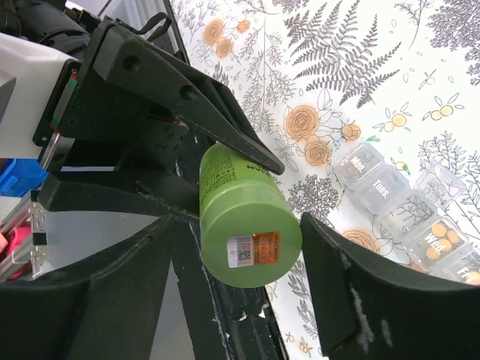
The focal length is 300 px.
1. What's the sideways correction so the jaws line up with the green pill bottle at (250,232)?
Right 6 mm
